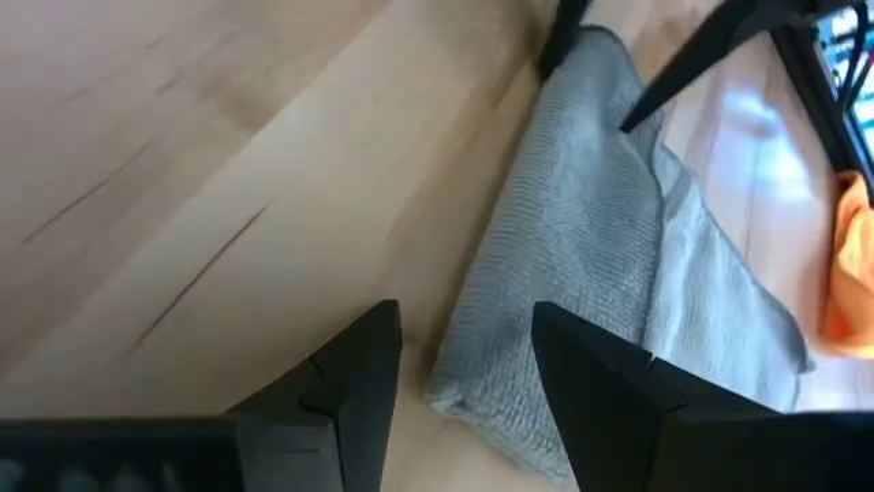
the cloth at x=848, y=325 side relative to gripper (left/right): right
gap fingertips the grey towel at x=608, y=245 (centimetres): 6.0
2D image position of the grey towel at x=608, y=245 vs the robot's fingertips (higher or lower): higher
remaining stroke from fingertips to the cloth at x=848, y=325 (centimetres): 16.9
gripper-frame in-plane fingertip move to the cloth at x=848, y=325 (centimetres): 27.3 to the right and 10.1 down
